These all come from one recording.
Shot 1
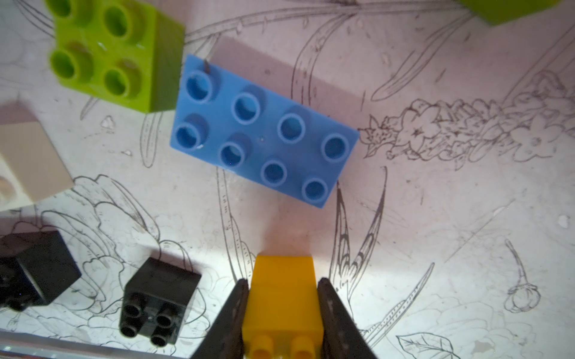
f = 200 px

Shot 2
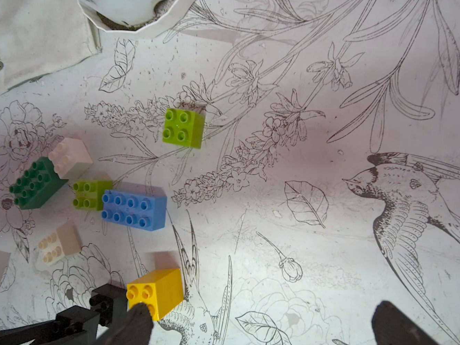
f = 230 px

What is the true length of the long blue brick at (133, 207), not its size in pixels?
approximately 6.8 cm
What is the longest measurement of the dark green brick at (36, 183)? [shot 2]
approximately 6.4 cm
